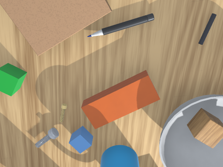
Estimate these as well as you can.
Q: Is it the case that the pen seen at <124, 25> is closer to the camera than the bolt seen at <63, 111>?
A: yes
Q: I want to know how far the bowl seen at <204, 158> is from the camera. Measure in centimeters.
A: 38.7 centimeters
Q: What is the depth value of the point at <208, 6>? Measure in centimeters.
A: 31.3 centimeters
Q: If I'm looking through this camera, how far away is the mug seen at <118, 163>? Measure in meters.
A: 0.358 meters
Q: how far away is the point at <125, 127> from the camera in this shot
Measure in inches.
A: 15.4 inches
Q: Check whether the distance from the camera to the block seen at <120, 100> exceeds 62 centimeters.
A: no
